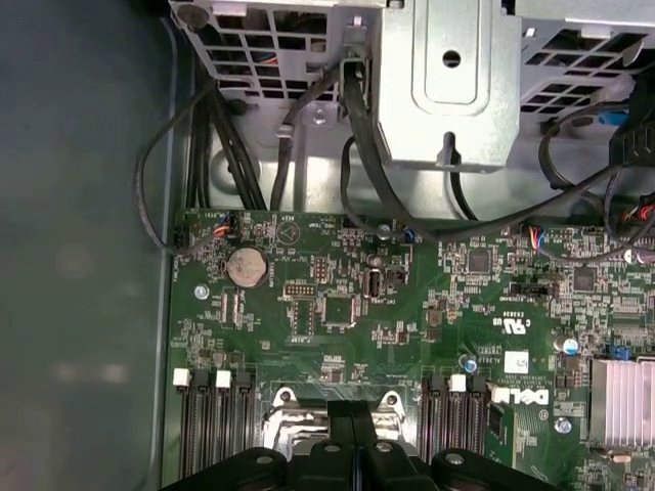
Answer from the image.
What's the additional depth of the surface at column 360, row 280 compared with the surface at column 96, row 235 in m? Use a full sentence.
Depth-wise, the surface at column 360, row 280 exceeds the surface at column 96, row 235 by 0.069 m.
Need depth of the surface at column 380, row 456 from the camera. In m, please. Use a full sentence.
The surface at column 380, row 456 sits 0.101 m from the camera.
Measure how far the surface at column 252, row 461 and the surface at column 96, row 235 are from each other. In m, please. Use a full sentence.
The distance separating the surface at column 252, row 461 and the surface at column 96, row 235 is roughly 0.099 m.
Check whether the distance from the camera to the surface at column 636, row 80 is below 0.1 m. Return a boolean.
False
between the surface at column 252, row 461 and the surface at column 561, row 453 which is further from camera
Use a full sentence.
Checking the surface at column 252, row 461 against the surface at column 561, row 453, the farther from the camera turns out to be the surface at column 561, row 453.
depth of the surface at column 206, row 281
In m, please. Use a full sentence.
Looking through the camera, the surface at column 206, row 281 is about 0.213 m away.
